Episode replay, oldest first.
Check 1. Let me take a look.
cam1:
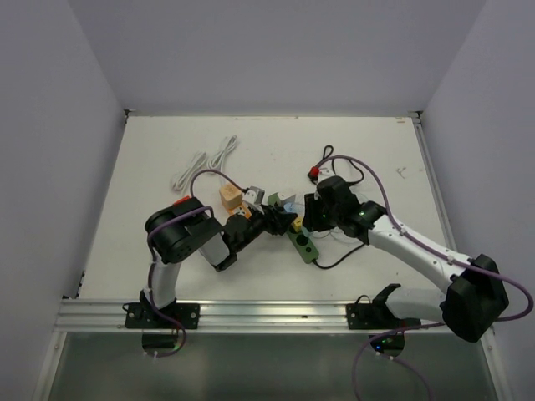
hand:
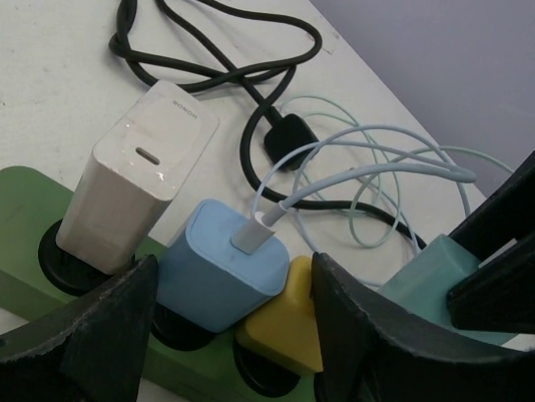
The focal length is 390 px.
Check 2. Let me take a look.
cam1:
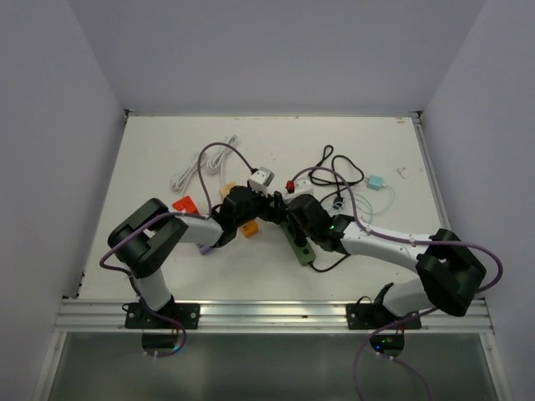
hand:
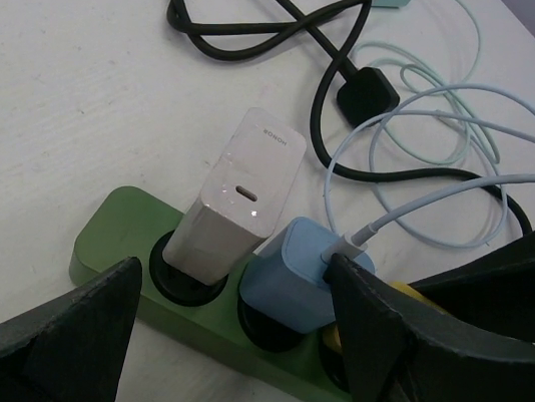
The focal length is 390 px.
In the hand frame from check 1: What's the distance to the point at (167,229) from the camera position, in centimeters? 21.9 cm.
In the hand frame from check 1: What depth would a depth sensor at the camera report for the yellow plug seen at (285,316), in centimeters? 14.5 cm.
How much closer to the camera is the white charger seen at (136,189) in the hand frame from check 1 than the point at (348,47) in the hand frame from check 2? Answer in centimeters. 16.4 cm.
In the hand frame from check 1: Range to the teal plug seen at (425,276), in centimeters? 14.3 cm.
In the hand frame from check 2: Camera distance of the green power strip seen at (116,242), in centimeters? 17.0 cm.
